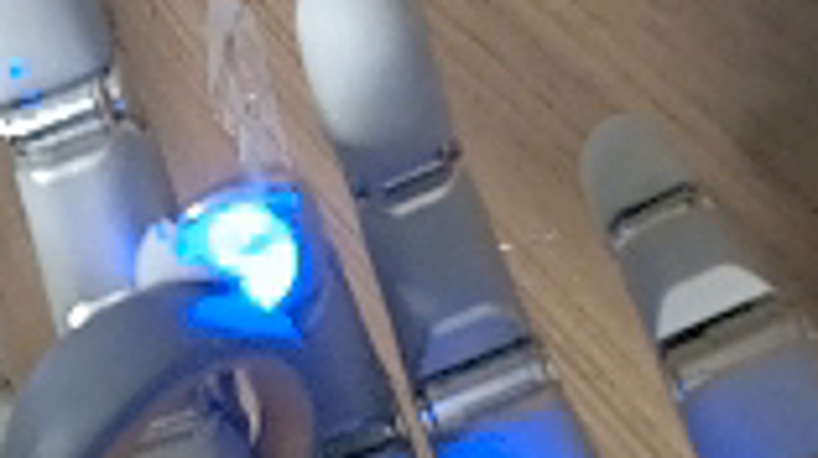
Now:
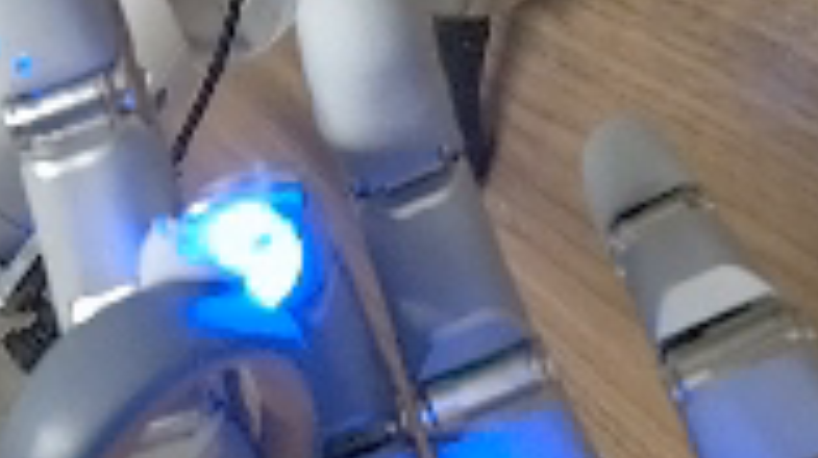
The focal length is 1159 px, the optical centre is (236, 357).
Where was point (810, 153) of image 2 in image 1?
out of view
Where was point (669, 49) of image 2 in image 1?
out of view
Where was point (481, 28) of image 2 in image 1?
out of view
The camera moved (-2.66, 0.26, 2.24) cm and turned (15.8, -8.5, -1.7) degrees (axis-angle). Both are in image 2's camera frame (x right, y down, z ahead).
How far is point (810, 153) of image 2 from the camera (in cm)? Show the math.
Match in image 1: out of view, so can't triangulate
Estimated depth: about 23.6 cm
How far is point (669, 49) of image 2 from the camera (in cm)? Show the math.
Match in image 1: out of view, so can't triangulate
Estimated depth: about 27.2 cm
